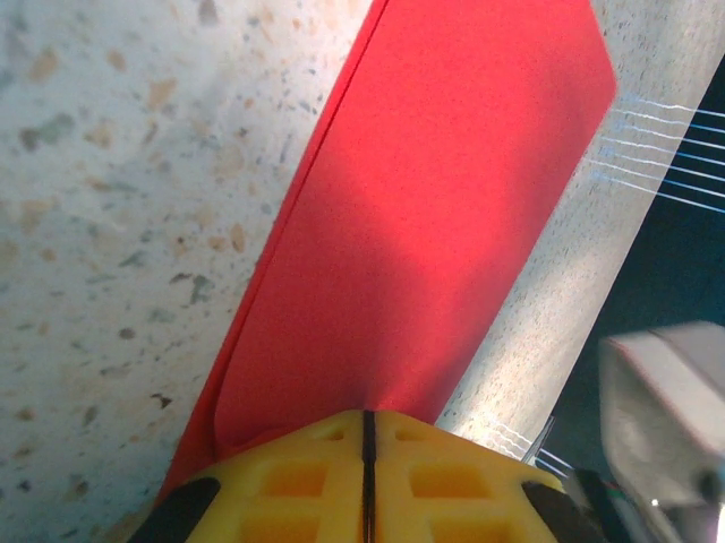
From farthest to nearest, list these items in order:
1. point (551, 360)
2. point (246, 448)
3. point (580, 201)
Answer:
1. point (551, 360)
2. point (580, 201)
3. point (246, 448)

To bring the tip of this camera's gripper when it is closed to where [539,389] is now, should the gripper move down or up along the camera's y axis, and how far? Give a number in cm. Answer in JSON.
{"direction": "down", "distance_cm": 6.9}

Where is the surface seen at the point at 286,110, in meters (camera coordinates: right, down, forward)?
(-0.009, -0.019, 0.052)

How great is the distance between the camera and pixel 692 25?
0.244m

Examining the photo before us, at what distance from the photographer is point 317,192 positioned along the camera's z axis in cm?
6.1

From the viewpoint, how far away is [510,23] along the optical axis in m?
0.084

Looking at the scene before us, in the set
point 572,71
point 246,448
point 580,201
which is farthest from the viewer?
point 580,201

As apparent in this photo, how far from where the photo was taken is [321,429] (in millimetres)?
79

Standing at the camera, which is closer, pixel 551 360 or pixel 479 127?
pixel 479 127

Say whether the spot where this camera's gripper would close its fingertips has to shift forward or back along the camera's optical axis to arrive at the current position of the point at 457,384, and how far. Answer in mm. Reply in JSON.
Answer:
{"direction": "forward", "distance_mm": 59}

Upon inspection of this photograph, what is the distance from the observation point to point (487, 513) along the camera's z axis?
0.056 m

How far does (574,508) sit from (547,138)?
101mm

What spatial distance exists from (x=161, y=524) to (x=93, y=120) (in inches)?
1.84

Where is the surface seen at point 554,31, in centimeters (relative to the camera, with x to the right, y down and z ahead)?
(4.4, -5.5, 10.1)

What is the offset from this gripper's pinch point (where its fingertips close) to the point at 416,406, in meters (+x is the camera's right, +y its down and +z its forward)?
(0.014, 0.005, 0.034)

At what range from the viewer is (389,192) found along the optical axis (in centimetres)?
7.5

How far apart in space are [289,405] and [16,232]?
0.168 feet

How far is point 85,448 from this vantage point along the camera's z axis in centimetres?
4.9

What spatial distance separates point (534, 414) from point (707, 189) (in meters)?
0.394

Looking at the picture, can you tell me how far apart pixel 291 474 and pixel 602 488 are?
0.108 meters

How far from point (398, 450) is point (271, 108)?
5.4 cm

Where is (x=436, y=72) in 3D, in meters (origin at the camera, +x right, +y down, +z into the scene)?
(0.012, -0.033, 0.072)

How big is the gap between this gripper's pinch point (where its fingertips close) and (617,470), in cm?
6.7

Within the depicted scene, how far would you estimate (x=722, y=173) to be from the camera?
55.1cm

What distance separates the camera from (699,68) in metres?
0.354

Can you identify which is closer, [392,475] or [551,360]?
[392,475]

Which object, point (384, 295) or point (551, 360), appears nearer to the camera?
point (384, 295)
